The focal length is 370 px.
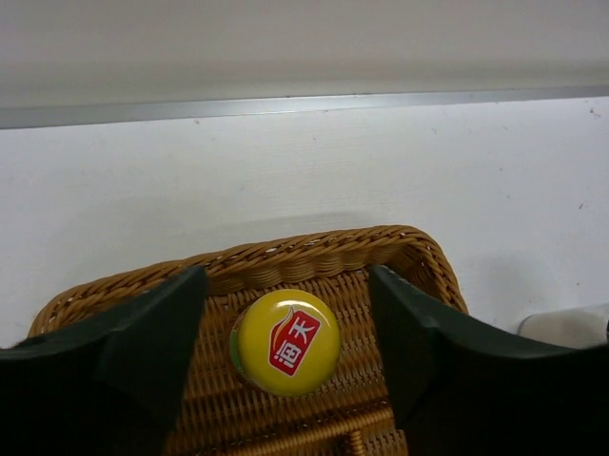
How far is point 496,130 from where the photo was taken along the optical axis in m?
0.42

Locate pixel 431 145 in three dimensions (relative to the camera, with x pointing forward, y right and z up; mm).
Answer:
(396, 143, 94)

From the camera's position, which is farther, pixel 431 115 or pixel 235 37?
pixel 431 115

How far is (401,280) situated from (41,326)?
22.6cm

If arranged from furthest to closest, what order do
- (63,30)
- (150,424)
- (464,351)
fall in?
(63,30), (150,424), (464,351)

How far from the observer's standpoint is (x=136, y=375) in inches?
3.60

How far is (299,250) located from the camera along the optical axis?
0.27 meters

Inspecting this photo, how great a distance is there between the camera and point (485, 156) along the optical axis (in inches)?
15.83

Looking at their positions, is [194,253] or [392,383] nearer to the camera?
[392,383]

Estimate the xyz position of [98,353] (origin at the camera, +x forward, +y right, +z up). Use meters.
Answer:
(0.075, -0.040, -0.025)

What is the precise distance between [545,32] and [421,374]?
17.21 inches

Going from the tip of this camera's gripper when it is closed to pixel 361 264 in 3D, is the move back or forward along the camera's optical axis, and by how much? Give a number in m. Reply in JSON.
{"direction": "forward", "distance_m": 0.167}

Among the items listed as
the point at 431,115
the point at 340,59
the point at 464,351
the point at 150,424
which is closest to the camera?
the point at 464,351

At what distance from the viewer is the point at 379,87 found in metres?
0.41

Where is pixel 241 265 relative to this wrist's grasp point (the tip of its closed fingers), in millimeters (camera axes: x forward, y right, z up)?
(114, -35, -6)

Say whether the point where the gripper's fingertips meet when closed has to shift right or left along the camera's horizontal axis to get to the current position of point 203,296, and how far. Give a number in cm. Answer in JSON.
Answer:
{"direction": "left", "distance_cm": 3.4}

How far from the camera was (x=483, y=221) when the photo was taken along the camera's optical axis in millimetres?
374

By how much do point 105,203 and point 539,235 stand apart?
1.386 feet

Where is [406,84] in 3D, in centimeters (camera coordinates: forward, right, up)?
(41.6, 12.3, 16.8)

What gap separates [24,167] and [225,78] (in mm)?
200

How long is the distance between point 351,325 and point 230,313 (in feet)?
0.33

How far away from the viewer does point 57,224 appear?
0.31 metres

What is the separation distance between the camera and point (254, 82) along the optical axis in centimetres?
37.9

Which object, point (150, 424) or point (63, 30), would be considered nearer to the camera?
point (150, 424)

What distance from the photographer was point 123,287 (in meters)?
0.24

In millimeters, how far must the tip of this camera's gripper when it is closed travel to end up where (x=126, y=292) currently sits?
146

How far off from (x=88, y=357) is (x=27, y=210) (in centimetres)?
31.0
